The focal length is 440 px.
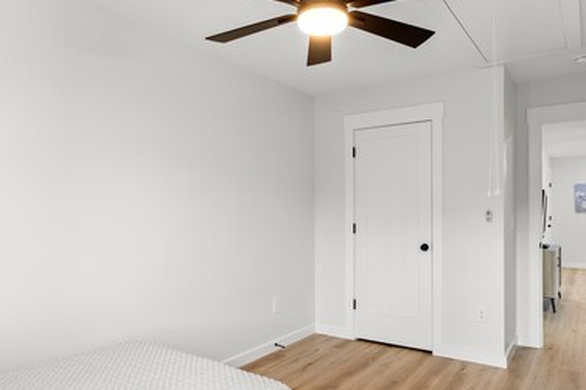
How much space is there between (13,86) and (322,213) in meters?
2.82

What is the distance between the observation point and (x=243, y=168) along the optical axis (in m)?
3.58

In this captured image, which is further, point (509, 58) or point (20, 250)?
point (509, 58)

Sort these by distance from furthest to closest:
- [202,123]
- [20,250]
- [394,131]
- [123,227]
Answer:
[394,131]
[202,123]
[123,227]
[20,250]

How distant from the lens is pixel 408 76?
3.84 metres

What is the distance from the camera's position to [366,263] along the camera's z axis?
4155 mm

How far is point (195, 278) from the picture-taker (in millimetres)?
3160

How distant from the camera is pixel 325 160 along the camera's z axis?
4.39m

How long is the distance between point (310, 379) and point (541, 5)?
2.87m

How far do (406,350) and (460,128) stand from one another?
1992 millimetres

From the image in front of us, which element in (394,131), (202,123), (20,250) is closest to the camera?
(20,250)

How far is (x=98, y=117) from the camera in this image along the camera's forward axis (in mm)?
2608

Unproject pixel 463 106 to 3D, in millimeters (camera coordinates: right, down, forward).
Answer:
(1430, -736, 3623)

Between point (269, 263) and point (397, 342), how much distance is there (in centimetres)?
137

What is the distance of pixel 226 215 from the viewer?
341cm

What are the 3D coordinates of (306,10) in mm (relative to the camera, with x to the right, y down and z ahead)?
(57, -706, 1694)

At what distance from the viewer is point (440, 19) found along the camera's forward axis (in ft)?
8.68

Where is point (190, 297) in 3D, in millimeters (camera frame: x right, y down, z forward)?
(-709, 718, 3121)

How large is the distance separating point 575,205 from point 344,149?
7.15 metres

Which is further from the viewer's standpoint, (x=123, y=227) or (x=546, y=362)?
(x=546, y=362)

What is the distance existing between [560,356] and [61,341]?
3771 millimetres

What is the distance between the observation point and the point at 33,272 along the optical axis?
2300 millimetres
